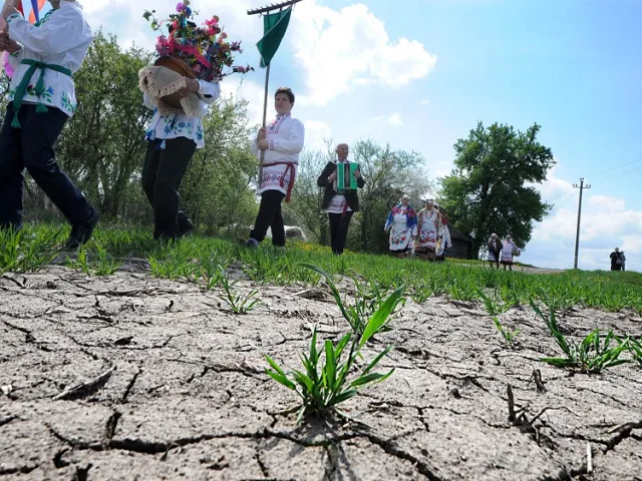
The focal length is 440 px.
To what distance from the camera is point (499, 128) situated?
129 ft

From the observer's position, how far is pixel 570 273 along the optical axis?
19.6m

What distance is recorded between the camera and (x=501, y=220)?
35.8 m

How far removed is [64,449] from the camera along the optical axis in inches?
29.2

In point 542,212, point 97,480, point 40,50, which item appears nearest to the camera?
point 97,480

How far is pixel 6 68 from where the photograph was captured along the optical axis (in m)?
3.09

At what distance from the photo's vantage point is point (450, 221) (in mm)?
36918

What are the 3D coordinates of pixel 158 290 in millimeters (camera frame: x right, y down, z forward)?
(-812, 248, 2130)

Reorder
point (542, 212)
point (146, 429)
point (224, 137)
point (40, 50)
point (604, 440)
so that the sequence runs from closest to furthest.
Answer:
point (146, 429)
point (604, 440)
point (40, 50)
point (224, 137)
point (542, 212)

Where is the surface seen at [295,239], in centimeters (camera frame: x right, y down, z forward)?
(-119, -2, 1972)

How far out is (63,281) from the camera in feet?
6.71

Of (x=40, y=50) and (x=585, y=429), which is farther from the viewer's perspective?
(x=40, y=50)

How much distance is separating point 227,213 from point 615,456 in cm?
1637

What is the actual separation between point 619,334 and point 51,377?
264 centimetres

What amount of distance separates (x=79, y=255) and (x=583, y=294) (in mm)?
3867

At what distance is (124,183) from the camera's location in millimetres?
12128

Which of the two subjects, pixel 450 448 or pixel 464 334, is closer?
pixel 450 448

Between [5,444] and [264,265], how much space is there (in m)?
2.34

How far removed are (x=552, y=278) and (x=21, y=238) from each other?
5491 mm

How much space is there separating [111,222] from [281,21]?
7323 millimetres

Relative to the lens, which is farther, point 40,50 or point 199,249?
point 199,249

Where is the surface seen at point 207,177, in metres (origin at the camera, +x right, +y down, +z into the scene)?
(-3.90, -2.14, 14.64)

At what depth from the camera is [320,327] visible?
70.4 inches
